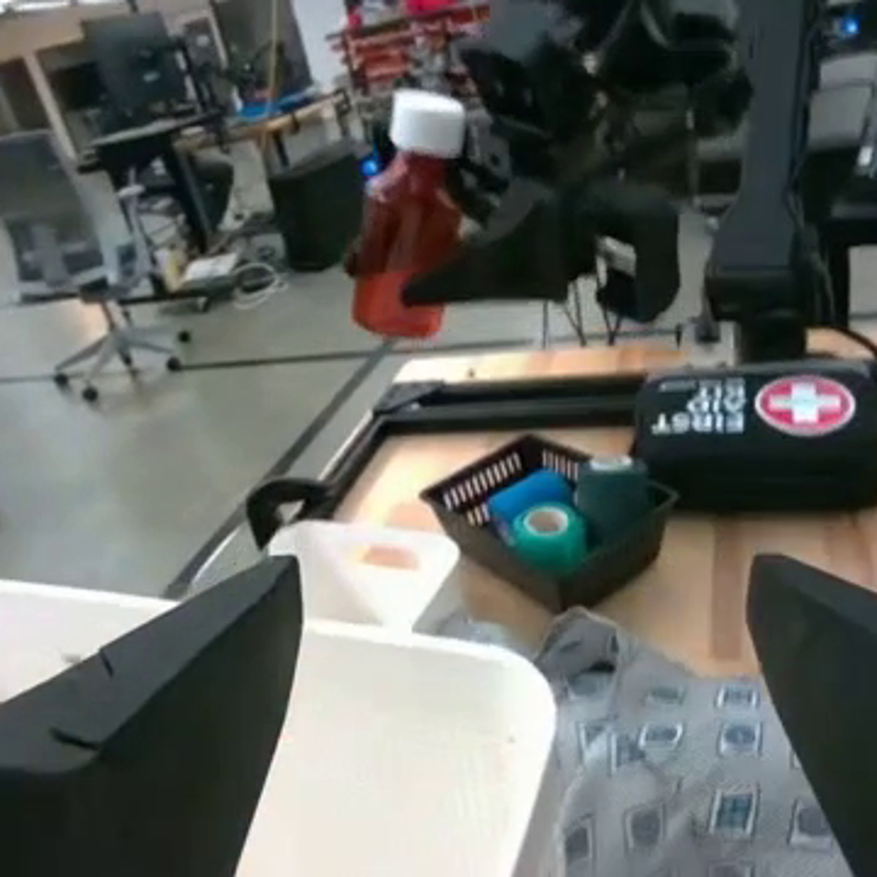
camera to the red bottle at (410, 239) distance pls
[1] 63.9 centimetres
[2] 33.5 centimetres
[2] 33.5 centimetres
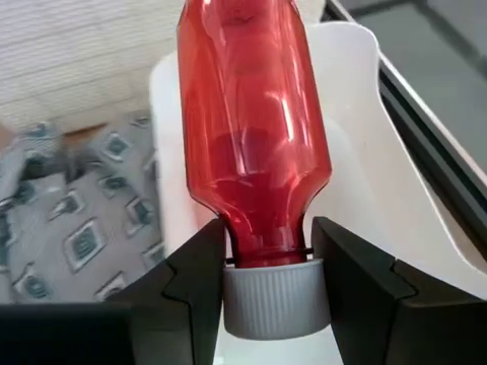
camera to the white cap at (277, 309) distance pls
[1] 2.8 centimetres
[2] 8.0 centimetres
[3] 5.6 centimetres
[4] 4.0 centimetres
[2] 8.0 centimetres
